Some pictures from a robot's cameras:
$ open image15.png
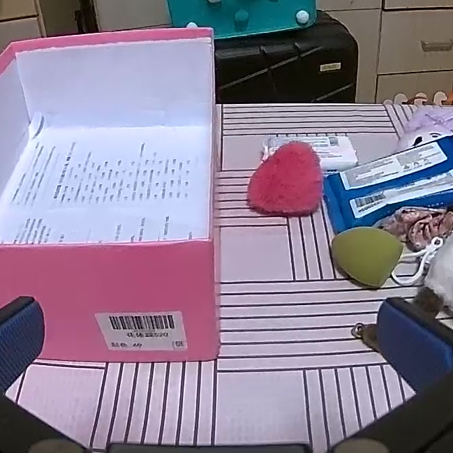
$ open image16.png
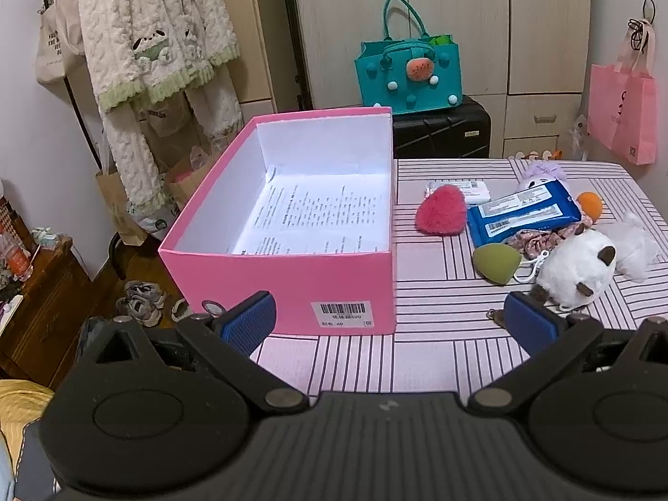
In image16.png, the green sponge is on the right.
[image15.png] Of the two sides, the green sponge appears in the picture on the right.
